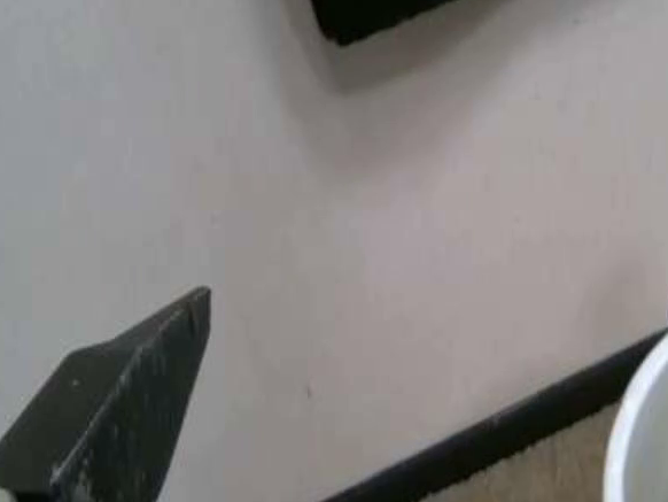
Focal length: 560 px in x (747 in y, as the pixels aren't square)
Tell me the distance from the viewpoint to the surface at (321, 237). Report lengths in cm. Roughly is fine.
44
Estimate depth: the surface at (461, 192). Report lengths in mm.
457
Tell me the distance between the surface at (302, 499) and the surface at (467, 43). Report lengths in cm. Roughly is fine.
37
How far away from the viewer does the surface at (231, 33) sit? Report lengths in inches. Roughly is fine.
14
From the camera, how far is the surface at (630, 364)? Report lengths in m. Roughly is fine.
0.59
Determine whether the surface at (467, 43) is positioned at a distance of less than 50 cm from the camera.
yes
